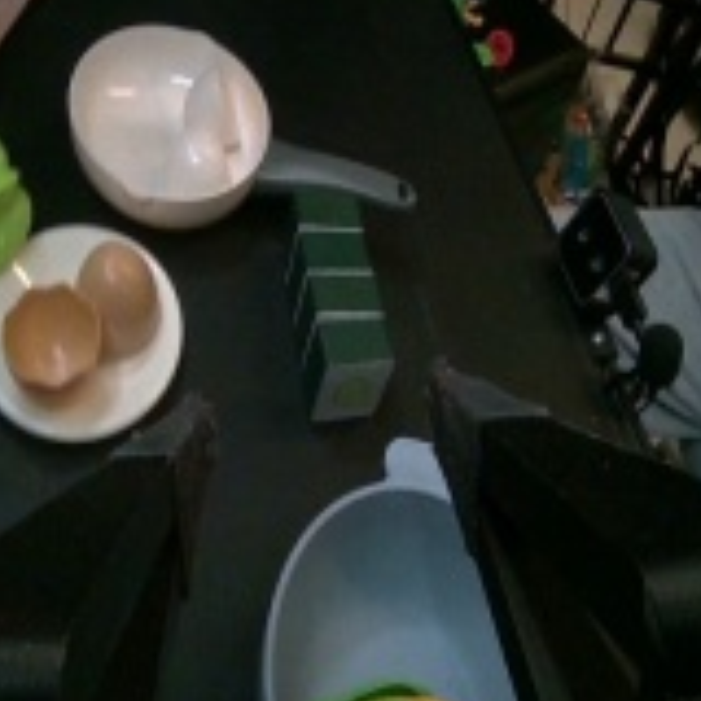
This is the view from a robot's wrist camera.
Q: Quick check: how far is the grey bowl at (339, 624) from pixel (291, 32)? [cm]
A: about 33.3 centimetres
Q: Between pixel (422, 28) and the white pan at (177, 124), which is at greater depth?
A: pixel (422, 28)
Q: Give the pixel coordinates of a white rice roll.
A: white rice roll not visible
Q: What's the distance to the dark green block at (330, 308) from the camera position? [cm]
A: about 33.6 centimetres
